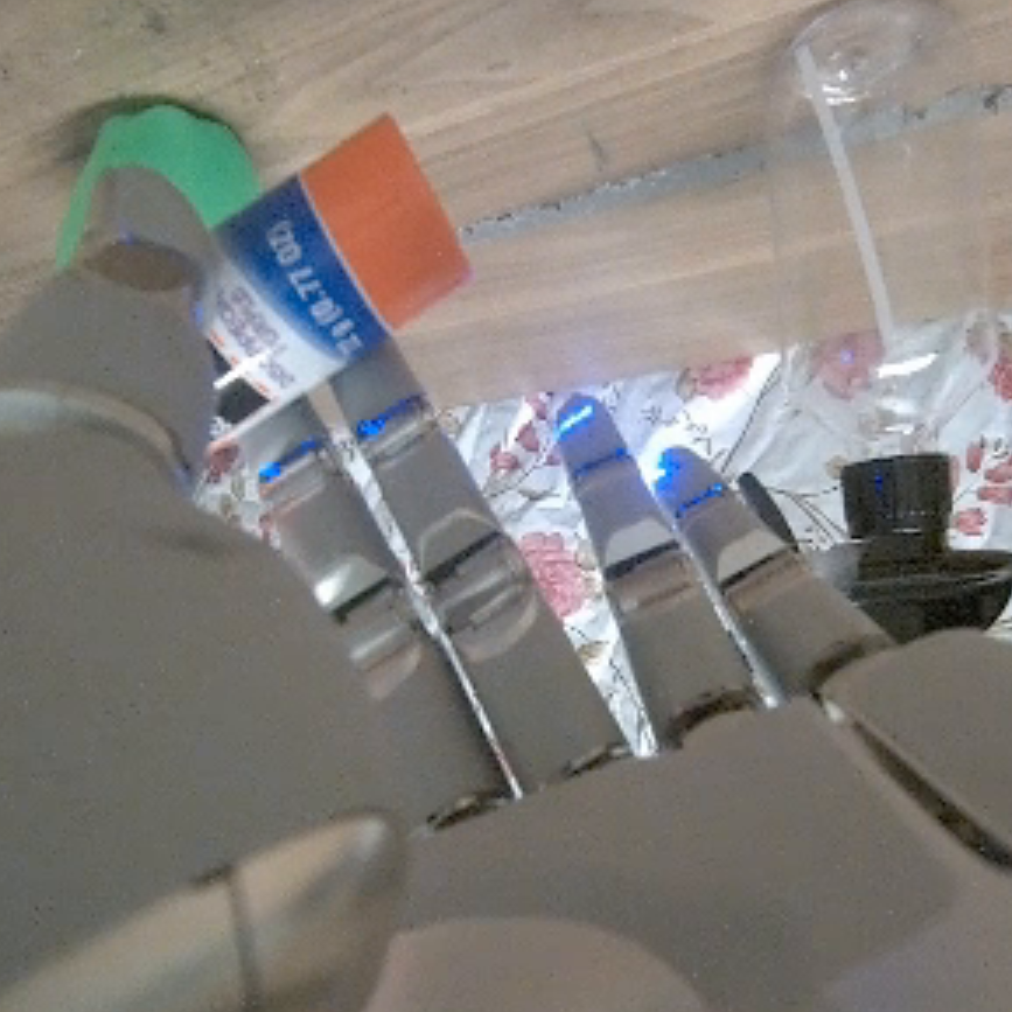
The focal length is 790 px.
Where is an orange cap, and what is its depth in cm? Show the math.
Position in the image: (390, 229)
Endpoints: (340, 249), (435, 197)
Apparent span = √((435 - 340)² + (249 - 197)²) = 108 px
Real span ≈ 1.7 cm
Distance from the camera = focal length × real span / apparent span = 790 × 1.7 / 108 = 12.4 cm
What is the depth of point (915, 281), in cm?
24.1
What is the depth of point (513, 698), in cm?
11.2
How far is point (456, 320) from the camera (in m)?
0.445
